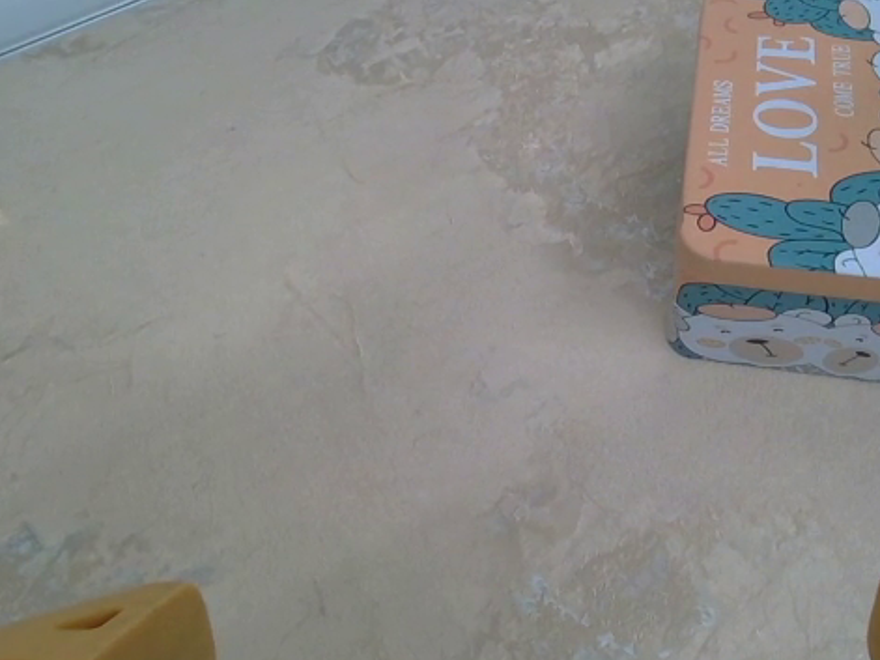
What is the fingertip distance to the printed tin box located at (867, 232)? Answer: 21.8 centimetres
